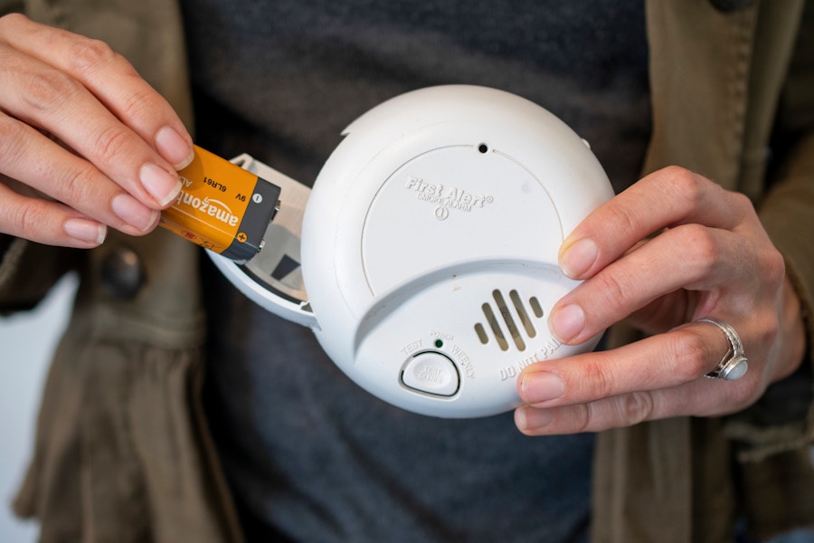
Estimate the camera's range to the silver ring located at [732, 356]. Use inches. Round it. Say it as you would aloud.
=> thirteen inches
Is the smoke detector housing more than 6.1 inches from where the picture was taken? (yes/no)
=> yes
Pixel [807, 423] is it farther from camera than the orange battery located at [222, 206]? (yes/no)
=> yes
Need depth of pixel [801, 414] from the camera. Use inches. Round it. Say it as you would aloud.
=> seventeen inches
